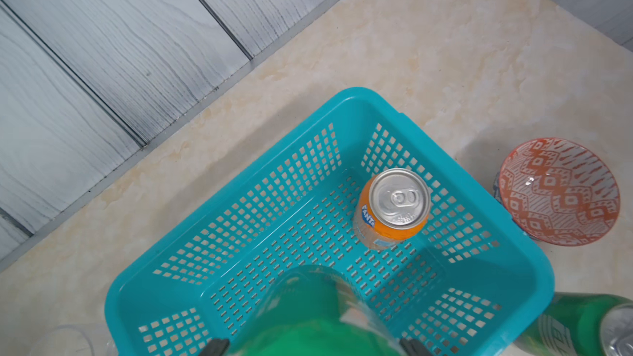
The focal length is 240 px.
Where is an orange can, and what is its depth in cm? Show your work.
Position in the image: (394, 205)
Edge pixels: (374, 176), (405, 238)
Apparent size = √((405 - 374)² + (238 - 176)²) = 69 px
Real size ≈ 5.8 cm
Depth = focal length · real size / apparent size = 240 · 5.8 / 69 = 20.2 cm
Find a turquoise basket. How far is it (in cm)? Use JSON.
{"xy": [459, 287], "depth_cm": 26.9}
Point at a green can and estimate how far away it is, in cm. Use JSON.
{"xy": [587, 334], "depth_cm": 18.6}
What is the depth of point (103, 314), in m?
0.338
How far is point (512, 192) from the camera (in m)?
0.305
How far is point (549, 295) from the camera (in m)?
0.197
